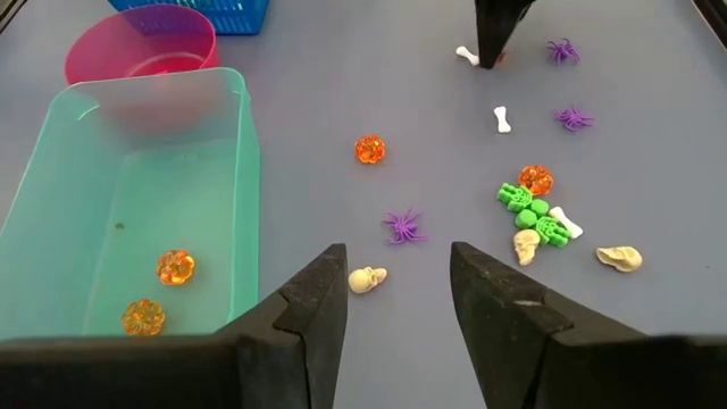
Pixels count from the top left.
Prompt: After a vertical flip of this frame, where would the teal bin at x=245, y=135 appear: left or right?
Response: left

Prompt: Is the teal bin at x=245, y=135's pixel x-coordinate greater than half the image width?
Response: no

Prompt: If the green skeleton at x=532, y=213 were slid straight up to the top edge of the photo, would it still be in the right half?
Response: yes

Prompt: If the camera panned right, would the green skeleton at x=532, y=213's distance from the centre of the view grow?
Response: no

